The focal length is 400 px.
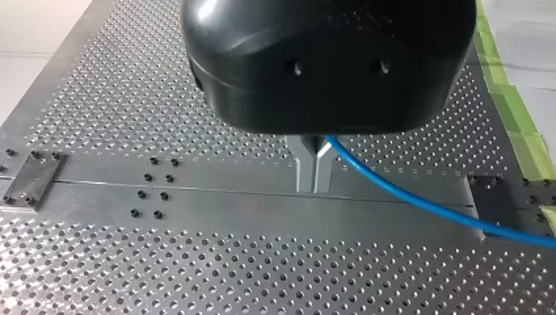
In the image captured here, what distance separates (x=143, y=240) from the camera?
0.496m

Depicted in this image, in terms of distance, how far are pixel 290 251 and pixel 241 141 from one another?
0.200 meters

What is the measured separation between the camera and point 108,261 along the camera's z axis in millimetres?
479

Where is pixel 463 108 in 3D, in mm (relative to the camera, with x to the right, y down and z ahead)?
(300, -102, 663)

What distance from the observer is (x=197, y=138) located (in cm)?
61.1

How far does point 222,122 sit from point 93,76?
261 mm

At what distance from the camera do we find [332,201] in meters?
0.539

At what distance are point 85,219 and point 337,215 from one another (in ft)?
1.069

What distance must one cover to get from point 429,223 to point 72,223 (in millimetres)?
459

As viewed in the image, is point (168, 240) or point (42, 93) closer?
point (168, 240)

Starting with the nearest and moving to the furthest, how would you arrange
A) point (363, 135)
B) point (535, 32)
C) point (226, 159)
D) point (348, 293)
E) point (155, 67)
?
point (348, 293) < point (226, 159) < point (363, 135) < point (155, 67) < point (535, 32)

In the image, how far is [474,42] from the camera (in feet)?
2.575

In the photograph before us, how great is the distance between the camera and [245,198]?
0.540 m

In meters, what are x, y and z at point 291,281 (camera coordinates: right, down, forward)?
(0.011, 0.130, 0.465)

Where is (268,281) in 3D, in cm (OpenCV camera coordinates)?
(-1.7, 13.0, 46.5)

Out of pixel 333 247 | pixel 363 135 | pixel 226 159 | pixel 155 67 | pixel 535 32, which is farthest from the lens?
pixel 535 32

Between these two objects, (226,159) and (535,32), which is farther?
(535,32)

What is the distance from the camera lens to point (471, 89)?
69.3cm

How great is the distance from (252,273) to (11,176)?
0.371m

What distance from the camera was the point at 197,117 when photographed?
0.641m

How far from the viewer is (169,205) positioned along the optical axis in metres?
0.531

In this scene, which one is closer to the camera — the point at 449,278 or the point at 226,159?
the point at 449,278

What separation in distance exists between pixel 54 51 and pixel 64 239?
467mm
